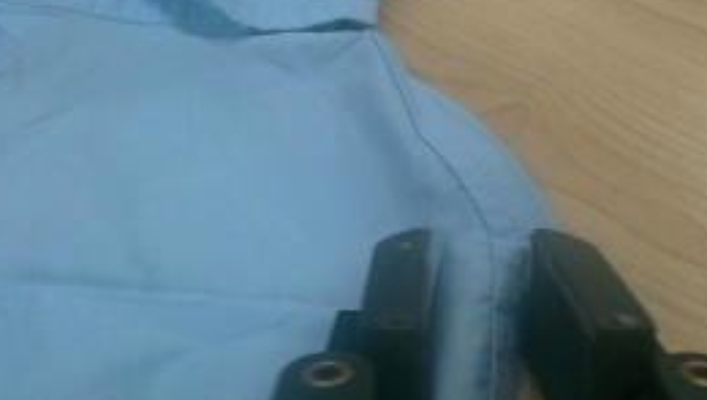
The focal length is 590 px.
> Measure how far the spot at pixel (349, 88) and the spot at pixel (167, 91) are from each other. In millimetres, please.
38 mm
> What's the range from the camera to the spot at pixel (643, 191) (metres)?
0.123 m
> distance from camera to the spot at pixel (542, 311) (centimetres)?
7.9 cm
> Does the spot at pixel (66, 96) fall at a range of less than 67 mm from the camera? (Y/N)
N
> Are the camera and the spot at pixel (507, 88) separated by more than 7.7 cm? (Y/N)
Y
